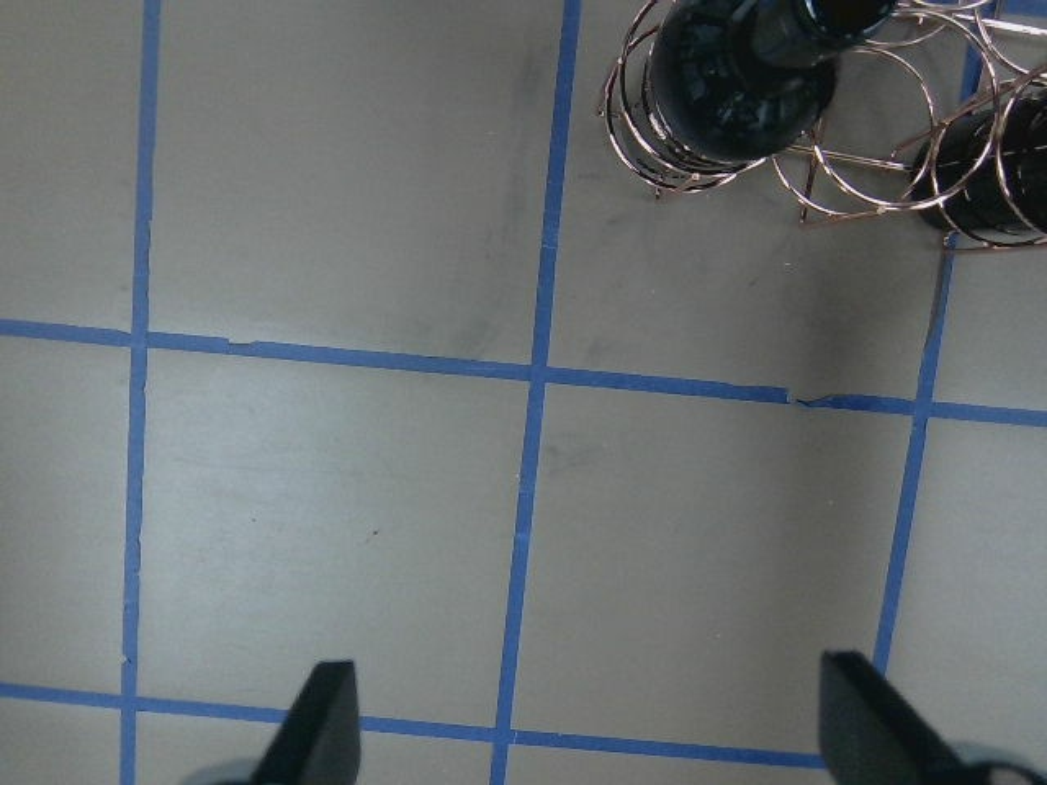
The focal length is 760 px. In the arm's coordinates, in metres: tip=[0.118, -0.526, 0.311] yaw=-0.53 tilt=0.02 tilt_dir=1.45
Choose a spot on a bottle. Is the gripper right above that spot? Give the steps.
Bottle: pixel (743, 69)
Where the gripper would land: (553, 450)
Offset right in the image: about 0.065 m
Offset up in the image: about 0.162 m
Image right, in the arm's axes = (cos(yaw), sin(yaw)) = (cos(-0.53), sin(-0.53)) = (0.863, -0.506)
Image up, in the arm's axes = (-sin(yaw), cos(yaw)) = (0.506, 0.863)
Move = offset right * image right + offset up * image up = 0.065 * (0.863, -0.506) + 0.162 * (0.506, 0.863) = (0.138, 0.107) m
Goal = tip + move = (0.118, -0.526) + (0.138, 0.107) = (0.256, -0.419) m
Distance to move = sqrt(0.138^2 + 0.107^2) = 0.175 m
Lined up (within 0.02 m)? 0.175 >= 0.02, so no
